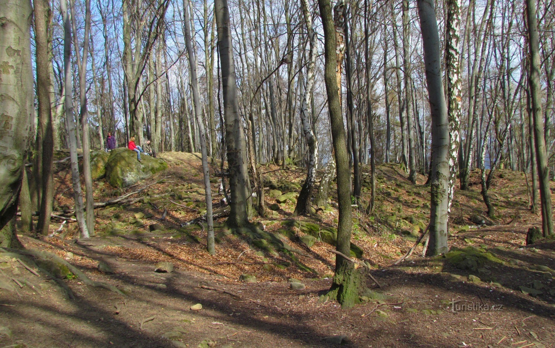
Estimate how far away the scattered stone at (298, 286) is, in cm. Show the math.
Endpoints: (290, 286), (305, 287)
True size ≈ 24.3 cm
Size in pixels = sqrt((305 - 290)^2 + (287 - 286)^2) = 15 px
Focal length ≈ 330 px
Distance = focal length * true size / size in pixels = 330 * 24.3 / 15 = 534.6 cm
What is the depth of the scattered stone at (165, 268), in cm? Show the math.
Endpoints: (155, 267), (173, 267)
True size ≈ 30.1 cm
Size in pixels = 173 - 155 = 18 px
Distance = focal length * true size / size in pixels = 330 * 30.1 / 18 = 551.8 cm
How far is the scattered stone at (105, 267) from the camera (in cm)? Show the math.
Endpoints: (98, 263), (113, 273)
True size ≈ 26.7 cm
Size in pixels = sqrt((113 - 98)^2 + (273 - 263)^2) = 18 px
Distance = focal length * true size / size in pixels = 330 * 26.7 / 18 = 489.5 cm
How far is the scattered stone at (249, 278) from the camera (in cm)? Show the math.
Endpoints: (239, 277), (256, 280)
True size ≈ 31.9 cm
Size in pixels = sqrt((256 - 239)^2 + (280 - 277)^2) = 17 px
Distance = focal length * true size / size in pixels = 330 * 31.9 / 17 = 619.2 cm
